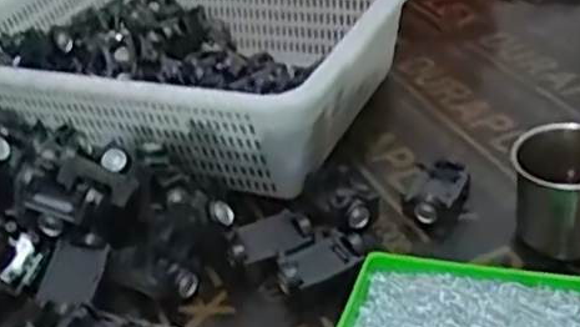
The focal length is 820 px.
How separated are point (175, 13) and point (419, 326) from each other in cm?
49.4

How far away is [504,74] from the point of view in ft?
2.672

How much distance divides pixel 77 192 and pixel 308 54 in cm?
35.3

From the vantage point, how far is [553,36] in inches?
35.38

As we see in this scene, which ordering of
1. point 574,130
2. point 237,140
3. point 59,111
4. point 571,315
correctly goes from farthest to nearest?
point 59,111
point 237,140
point 574,130
point 571,315

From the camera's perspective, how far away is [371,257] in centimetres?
54.0

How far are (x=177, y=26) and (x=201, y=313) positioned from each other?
36.7cm

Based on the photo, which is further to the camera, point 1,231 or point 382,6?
point 382,6

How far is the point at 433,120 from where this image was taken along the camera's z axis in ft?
2.454

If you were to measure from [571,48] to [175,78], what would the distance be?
429 mm

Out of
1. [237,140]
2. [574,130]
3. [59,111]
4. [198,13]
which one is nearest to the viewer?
[574,130]

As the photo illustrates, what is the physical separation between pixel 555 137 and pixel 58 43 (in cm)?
47.9

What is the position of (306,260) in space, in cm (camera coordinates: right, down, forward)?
(1.2, 6.8, 58.0)

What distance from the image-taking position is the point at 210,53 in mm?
825

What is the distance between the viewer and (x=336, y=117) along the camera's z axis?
678 mm

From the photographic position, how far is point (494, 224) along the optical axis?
622mm

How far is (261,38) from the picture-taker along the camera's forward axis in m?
0.891

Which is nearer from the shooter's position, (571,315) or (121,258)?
(571,315)

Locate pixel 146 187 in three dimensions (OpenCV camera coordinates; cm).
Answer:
(-11.0, 1.9, 64.2)

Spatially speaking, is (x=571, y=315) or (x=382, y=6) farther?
(x=382, y=6)

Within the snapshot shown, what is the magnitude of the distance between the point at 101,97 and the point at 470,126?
0.322m

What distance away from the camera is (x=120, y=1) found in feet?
2.955

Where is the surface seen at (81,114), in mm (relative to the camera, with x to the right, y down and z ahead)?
(-172, -41, 691)
